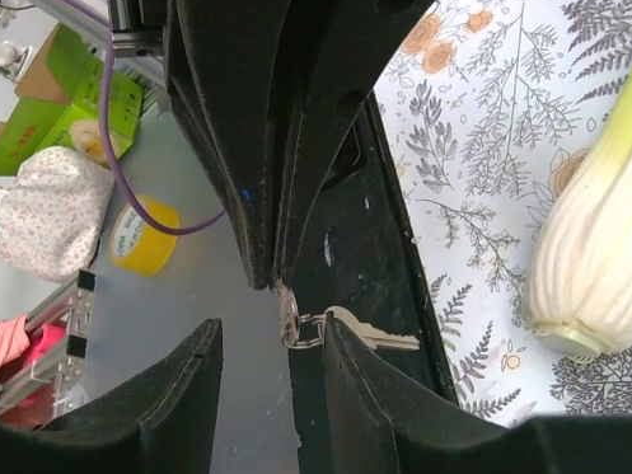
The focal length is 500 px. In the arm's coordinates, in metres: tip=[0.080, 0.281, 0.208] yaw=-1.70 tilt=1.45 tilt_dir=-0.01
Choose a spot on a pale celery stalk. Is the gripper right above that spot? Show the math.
Pale celery stalk: at (621, 206)
Where the gripper would land: (524, 428)
Offset right in the image ≈ 0.083 m
Offset up in the image ≈ 0.083 m
Image right, in the arm's axes = (cos(yaw), sin(yaw)) = (cos(-1.70), sin(-1.70)) = (-0.129, -0.992)
Image up, in the arm's axes = (-sin(yaw), cos(yaw)) = (0.992, -0.129)
Move = offset right * image right + offset up * image up = 0.083 * (-0.129, -0.992) + 0.083 * (0.992, -0.129) = (0.072, -0.093) m
Target = tip + move = (0.080, 0.281) + (0.072, -0.093) = (0.152, 0.188) m
Length of the move = sqrt(0.072^2 + (-0.093)^2) = 0.118 m
Lined up (within 0.02 m)? 0.118 >= 0.02, so no
